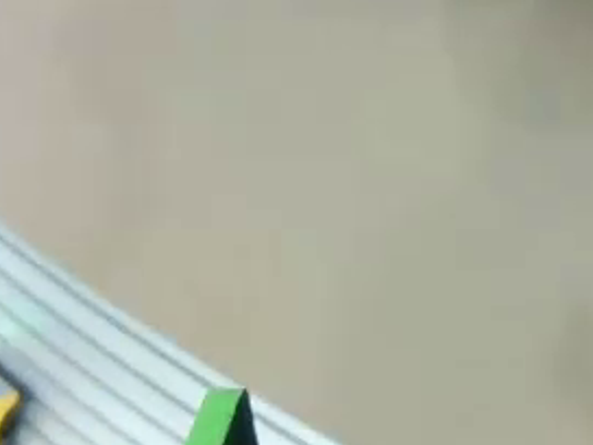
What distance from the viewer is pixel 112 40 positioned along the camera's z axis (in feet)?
1.810

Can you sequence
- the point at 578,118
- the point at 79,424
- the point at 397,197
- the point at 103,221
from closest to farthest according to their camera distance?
the point at 578,118 < the point at 397,197 < the point at 103,221 < the point at 79,424

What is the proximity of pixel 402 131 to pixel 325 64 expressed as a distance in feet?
0.217

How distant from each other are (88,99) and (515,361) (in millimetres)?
344

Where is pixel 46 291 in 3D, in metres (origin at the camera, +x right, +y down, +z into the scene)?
(-0.245, 0.067, 0.750)

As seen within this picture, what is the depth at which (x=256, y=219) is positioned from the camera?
51.0 centimetres

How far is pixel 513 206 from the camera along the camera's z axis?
448 mm

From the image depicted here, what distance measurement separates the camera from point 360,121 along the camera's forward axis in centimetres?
48.2

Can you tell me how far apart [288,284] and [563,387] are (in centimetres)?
18.0

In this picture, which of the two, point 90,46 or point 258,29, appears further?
point 90,46

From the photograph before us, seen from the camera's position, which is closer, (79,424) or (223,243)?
(223,243)

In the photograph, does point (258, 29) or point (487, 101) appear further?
point (258, 29)

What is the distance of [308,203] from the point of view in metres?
0.496

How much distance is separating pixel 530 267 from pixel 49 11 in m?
0.397

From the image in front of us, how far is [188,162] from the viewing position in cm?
52.8

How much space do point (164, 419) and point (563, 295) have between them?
0.404 m

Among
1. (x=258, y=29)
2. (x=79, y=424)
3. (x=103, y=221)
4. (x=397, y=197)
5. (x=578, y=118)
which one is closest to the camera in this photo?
(x=578, y=118)

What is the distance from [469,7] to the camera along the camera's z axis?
1.494ft

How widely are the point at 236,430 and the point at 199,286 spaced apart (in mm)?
395

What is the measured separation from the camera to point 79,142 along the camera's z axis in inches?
22.16

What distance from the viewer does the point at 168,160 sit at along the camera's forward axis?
0.534 m

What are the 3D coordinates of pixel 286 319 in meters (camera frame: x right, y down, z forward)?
(-0.007, 0.061, 0.503)

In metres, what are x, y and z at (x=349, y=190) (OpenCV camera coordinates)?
(0.032, -0.019, 0.485)
